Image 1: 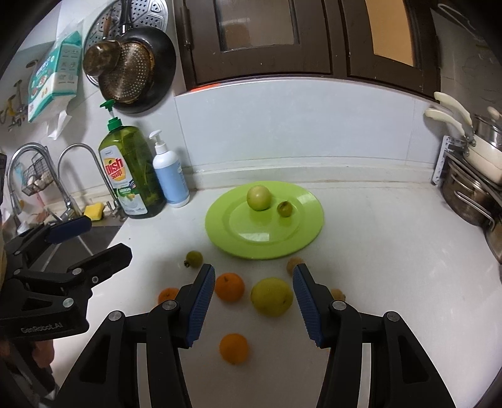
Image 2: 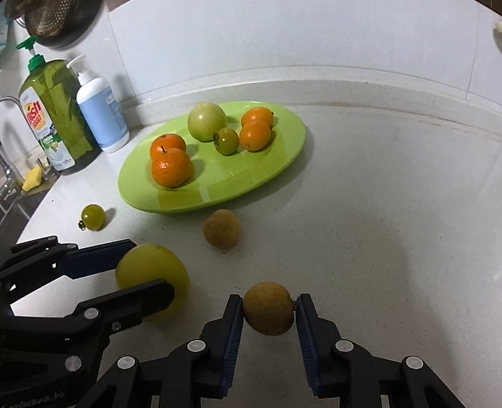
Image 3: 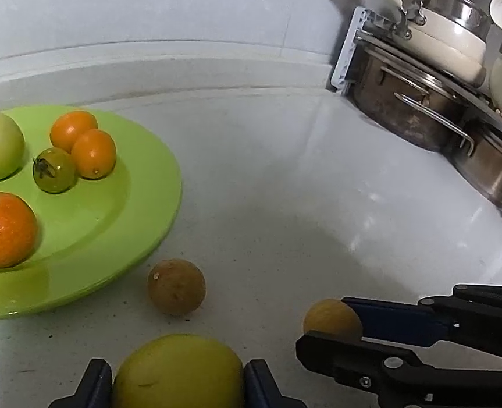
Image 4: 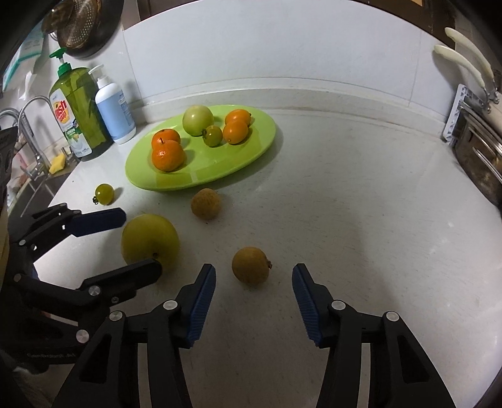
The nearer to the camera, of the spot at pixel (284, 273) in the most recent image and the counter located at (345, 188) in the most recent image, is the spot at pixel (284, 273) in the most recent image.
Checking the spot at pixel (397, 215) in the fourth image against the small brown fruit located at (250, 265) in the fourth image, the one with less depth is the small brown fruit located at (250, 265) in the fourth image.
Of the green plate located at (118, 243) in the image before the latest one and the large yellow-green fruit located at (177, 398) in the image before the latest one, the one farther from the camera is the green plate.
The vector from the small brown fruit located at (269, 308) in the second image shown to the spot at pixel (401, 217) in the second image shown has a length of 14.1 cm.
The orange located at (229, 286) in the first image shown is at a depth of 23.3 cm.
